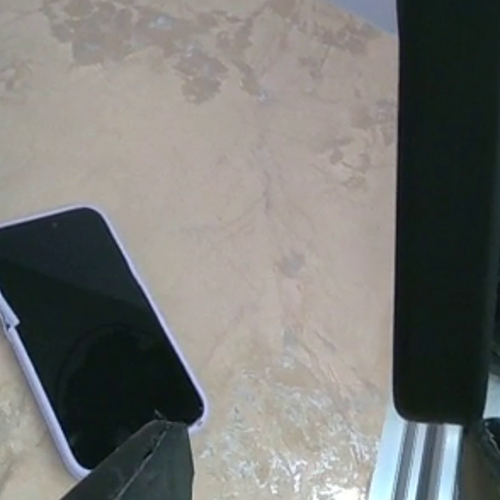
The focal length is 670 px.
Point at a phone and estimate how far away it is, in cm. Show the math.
Pixel: (106, 371)
Opposite edges: (20, 361), (153, 301)
Apparent size = sqrt((153 - 20)^2 + (361 - 301)^2) = 146 px
Actual size: about 7.5 cm
Depth = focal length * actual size / apparent size = 670 * 7.5 / 146 = 34.4 cm
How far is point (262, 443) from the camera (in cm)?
36.3
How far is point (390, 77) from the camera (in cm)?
62.3
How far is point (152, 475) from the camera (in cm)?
8.0
